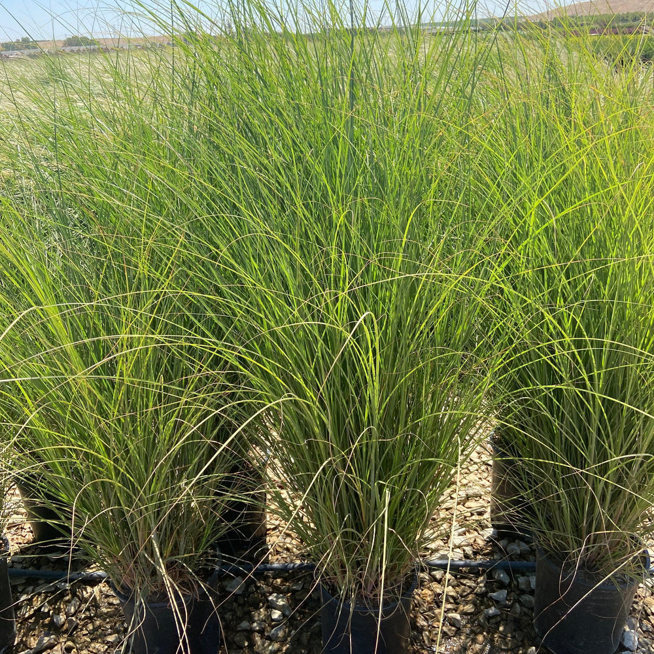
Question: Tell me the actual length of the black plastic nursery pot located at 506,496. Report lengths in feet.
Answer: about 0.7 feet

Question: what is distance of the pot rim located at 594,575 to the camera
Report lengths in feet.
Answer: about 5.9 feet

Question: Compute the real length of the pot rim located at 594,575. Report lengths in feet.
Answer: about 0.7 feet

Question: What is the direct line distance between the black irrigation tubing located at 266,566 and the pot rim located at 594,575, in feet?
Answer: about 2.2 feet

